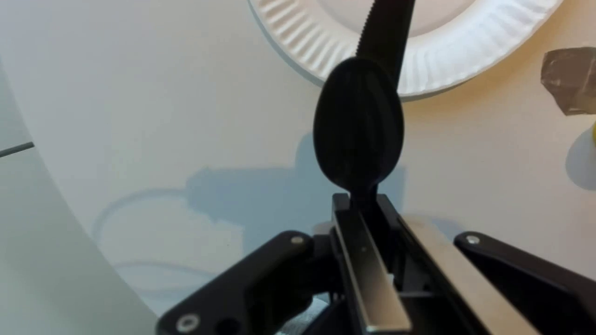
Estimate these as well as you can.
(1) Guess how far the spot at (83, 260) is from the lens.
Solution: 397 mm
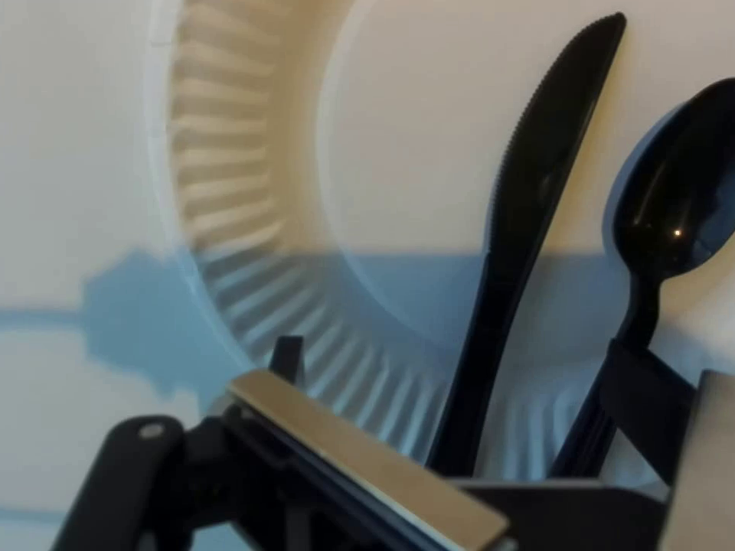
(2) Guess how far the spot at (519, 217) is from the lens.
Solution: 163 mm
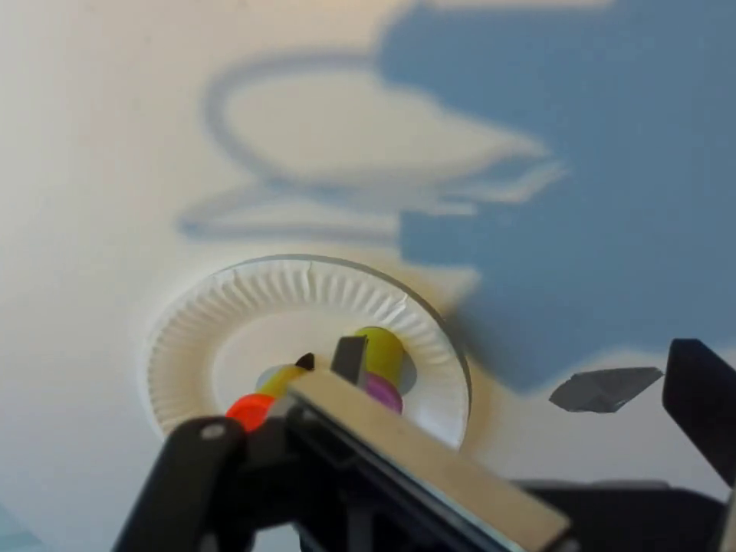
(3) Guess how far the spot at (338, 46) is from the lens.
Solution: 284 mm
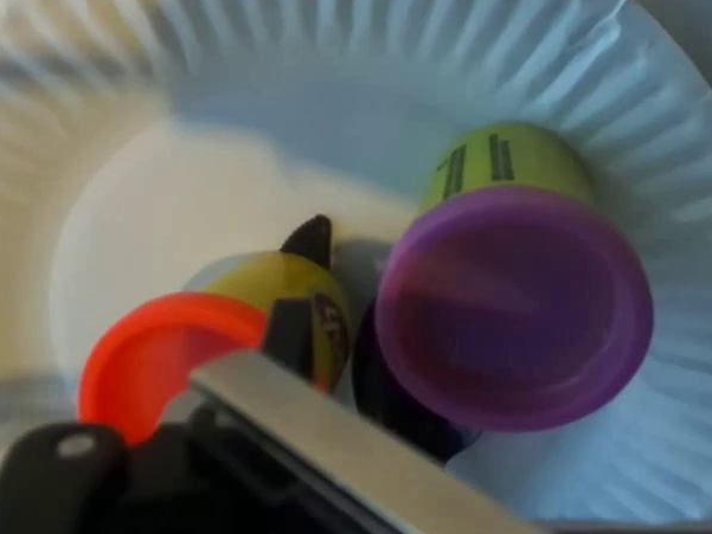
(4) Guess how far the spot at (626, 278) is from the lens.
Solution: 151 mm
